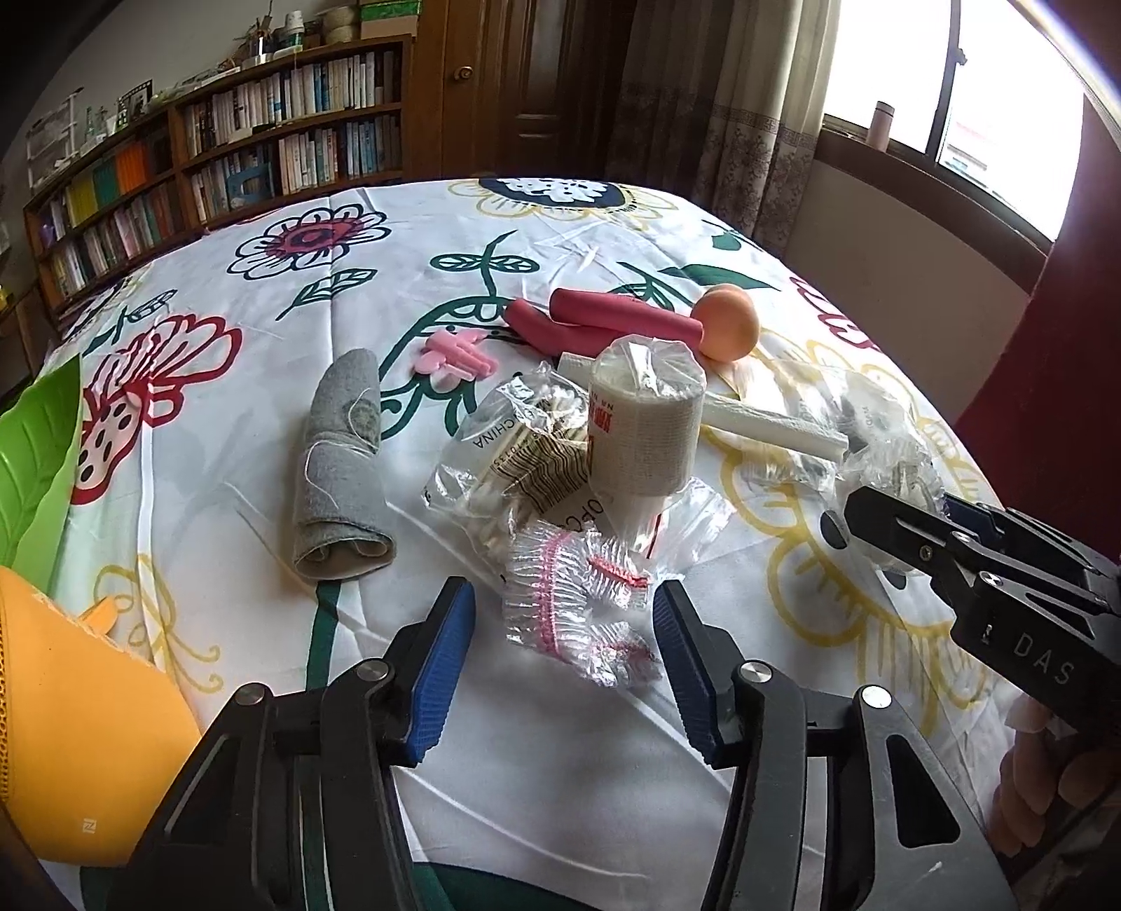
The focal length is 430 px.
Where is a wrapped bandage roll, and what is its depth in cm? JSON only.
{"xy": [645, 428], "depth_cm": 12.3}
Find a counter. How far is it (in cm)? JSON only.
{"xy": [631, 806], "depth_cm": 9.1}
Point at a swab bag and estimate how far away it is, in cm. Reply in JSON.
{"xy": [519, 449], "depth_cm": 14.4}
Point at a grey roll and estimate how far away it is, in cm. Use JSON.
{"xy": [344, 470], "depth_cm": 12.2}
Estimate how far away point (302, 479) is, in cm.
11.7
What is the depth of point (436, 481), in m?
0.14
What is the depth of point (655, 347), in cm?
13.0
